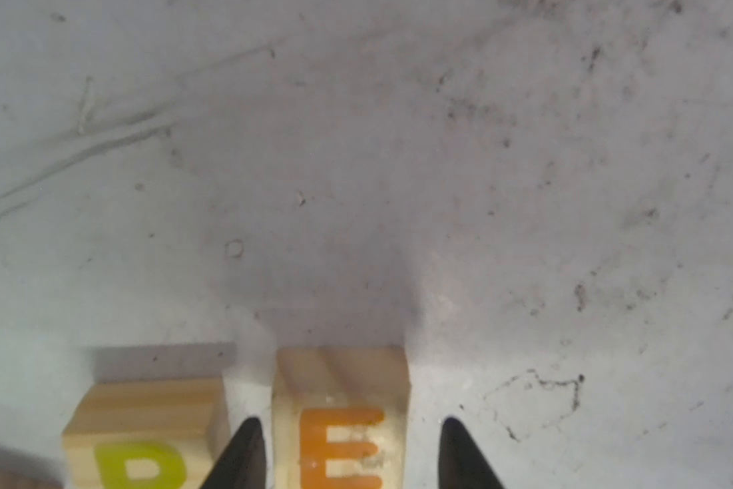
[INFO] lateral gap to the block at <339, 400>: Left by 4 mm
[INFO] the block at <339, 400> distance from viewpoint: 93 mm
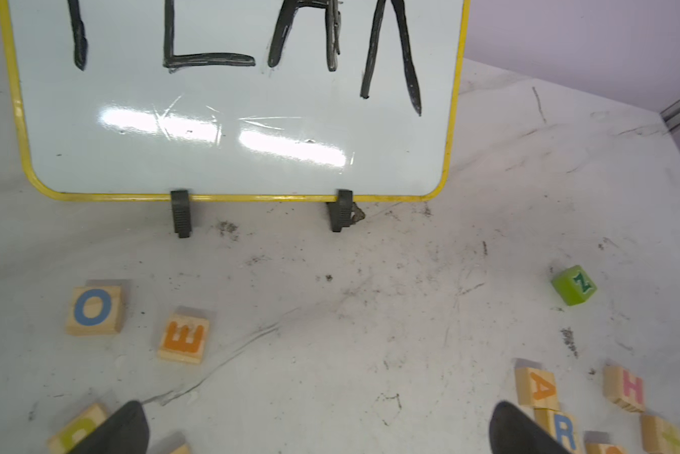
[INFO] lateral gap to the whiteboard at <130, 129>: Left by 145 mm
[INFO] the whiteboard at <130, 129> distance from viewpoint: 257 mm
